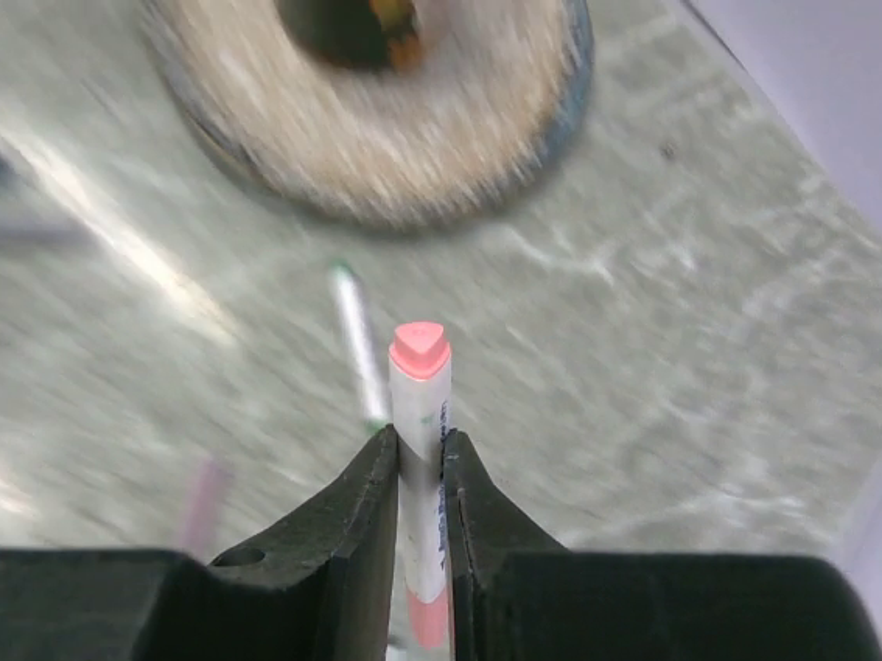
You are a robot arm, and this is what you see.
**Question:** How much distance separates the camera from the slim white pen at pixel (x=346, y=286) (m)? Leave out the unit.
**Answer:** 0.356

**Question:** The pink cap at pixel (x=419, y=350): how wide (m)? Leave out the unit.
**Answer:** 0.012

**Question:** Give the 3D distance separating the pink cap at pixel (x=419, y=350) and the slim white pen at pixel (x=346, y=286). Use m. Leave out the unit.
**Answer:** 0.241

**Question:** How far does the pink cap at pixel (x=419, y=350) lie from the point of view of this shot (m)? Leave out the unit.
**Answer:** 0.124

